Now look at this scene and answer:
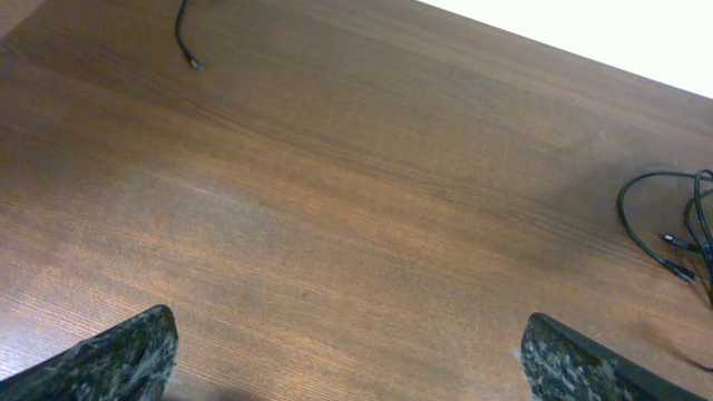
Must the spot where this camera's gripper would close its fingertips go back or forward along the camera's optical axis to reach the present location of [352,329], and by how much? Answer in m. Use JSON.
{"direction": "forward", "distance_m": 0.302}

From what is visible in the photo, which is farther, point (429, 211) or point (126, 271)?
point (429, 211)

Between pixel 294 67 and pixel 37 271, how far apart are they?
412 mm

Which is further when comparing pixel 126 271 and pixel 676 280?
pixel 676 280

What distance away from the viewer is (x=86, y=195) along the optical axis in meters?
0.415

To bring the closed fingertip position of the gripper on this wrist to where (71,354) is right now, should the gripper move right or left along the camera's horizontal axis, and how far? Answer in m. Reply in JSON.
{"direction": "left", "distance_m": 0.052}

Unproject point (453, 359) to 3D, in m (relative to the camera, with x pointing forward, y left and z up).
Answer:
(0.400, -0.107, -0.176)

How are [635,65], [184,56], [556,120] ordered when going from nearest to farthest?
[184,56]
[556,120]
[635,65]

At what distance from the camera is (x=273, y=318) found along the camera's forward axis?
389mm

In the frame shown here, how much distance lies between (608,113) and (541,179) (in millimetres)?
231

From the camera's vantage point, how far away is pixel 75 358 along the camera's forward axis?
0.065 metres

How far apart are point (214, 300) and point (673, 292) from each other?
591 millimetres

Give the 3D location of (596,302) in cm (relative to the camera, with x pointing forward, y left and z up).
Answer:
(46.0, -30.7, -13.0)

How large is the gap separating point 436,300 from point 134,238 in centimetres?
35.2

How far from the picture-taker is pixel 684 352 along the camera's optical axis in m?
0.449

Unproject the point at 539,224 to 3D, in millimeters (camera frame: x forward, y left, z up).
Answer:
(501, -253, -32)

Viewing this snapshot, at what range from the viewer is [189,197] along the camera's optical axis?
0.435 m

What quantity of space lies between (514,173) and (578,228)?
0.386 feet

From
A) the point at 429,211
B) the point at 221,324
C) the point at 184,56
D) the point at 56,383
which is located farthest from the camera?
the point at 184,56

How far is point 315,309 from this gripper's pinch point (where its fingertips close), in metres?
0.320

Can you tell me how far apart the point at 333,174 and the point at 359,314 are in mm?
184

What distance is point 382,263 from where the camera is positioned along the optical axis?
43.7cm

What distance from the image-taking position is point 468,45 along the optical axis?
25.89 inches

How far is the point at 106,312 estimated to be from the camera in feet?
1.194

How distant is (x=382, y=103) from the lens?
55.7 cm

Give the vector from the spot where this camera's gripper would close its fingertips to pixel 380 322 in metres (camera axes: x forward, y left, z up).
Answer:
(0.310, -0.027, -0.102)

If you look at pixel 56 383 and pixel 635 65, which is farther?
pixel 635 65
